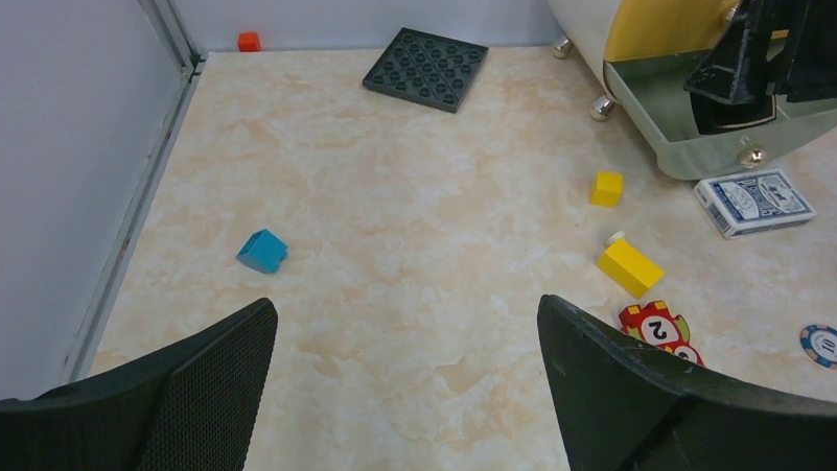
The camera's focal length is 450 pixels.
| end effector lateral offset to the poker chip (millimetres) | right 363 |
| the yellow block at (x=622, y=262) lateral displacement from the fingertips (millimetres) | right 197 |
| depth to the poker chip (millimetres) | 393 |
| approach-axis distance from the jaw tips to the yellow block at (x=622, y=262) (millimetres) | 174 |
